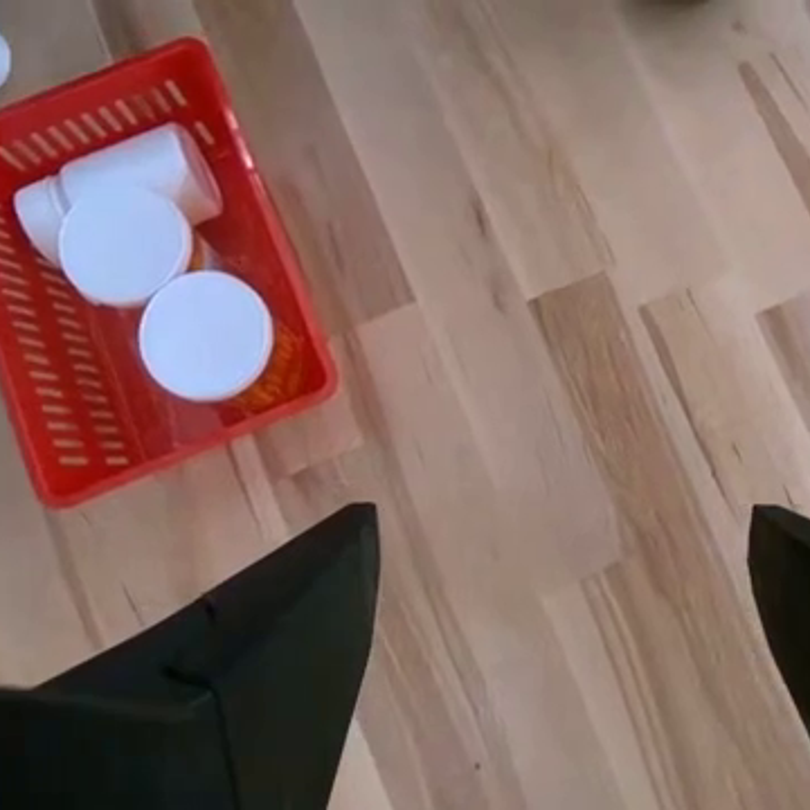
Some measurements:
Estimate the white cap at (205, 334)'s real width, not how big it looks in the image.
1.8 in
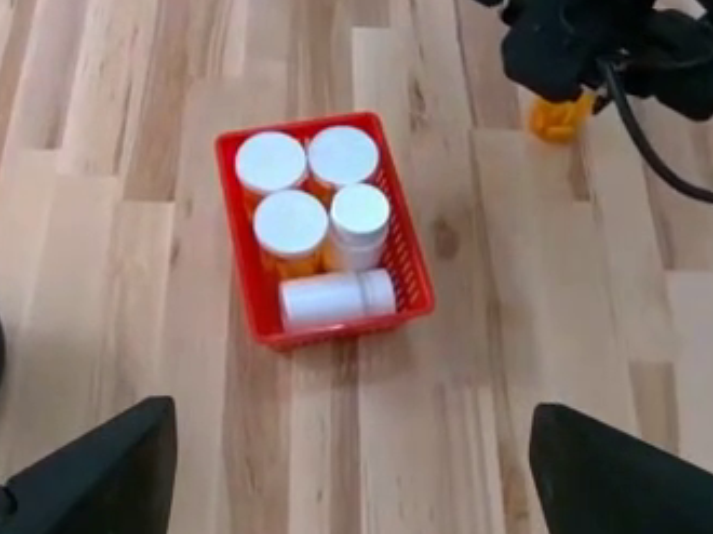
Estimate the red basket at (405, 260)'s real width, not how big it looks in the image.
4.4 in
